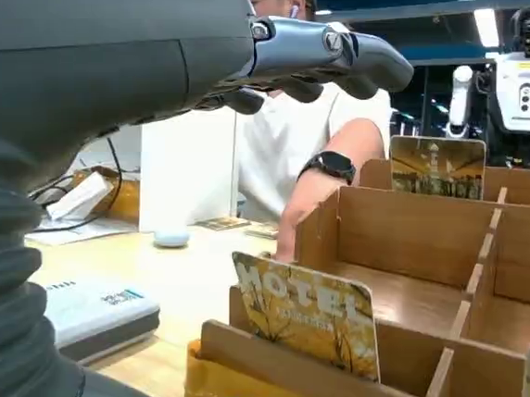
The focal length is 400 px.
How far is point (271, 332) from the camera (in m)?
0.146
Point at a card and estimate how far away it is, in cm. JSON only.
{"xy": [437, 165], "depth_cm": 22.8}
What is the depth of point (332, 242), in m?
0.256
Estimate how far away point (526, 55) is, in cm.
191.5
